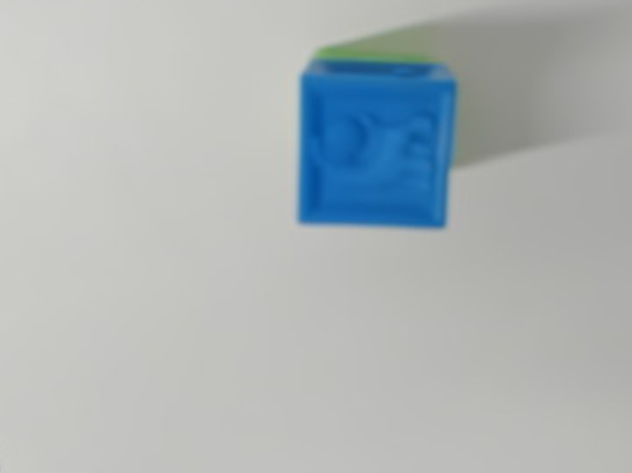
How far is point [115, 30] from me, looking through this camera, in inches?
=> Around 15.9 in.
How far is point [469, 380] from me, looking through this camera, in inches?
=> Around 17.4 in.
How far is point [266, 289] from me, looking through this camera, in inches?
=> Around 17.1 in.
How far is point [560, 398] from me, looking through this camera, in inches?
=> Around 17.4 in.
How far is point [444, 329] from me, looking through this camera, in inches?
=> Around 17.1 in.
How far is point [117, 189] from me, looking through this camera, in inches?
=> Around 16.8 in.
